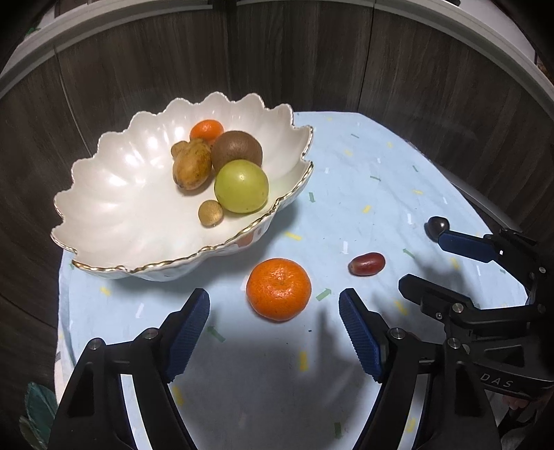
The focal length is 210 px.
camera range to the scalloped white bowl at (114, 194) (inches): 8.2
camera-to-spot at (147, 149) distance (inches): 9.7
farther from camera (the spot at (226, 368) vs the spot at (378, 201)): spot at (378, 201)
